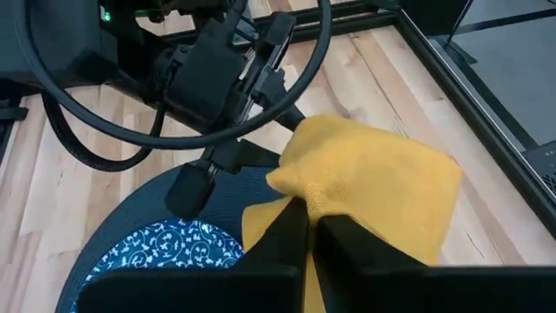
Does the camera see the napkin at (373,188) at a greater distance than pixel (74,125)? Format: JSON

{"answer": false}

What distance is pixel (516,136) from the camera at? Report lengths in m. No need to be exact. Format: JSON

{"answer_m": 1.39}

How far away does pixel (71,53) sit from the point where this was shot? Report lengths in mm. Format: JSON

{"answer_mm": 144}

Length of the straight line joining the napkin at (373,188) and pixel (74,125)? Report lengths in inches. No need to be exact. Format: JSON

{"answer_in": 21}

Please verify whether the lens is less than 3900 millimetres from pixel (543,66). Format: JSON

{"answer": true}

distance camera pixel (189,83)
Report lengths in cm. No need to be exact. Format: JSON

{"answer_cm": 17}

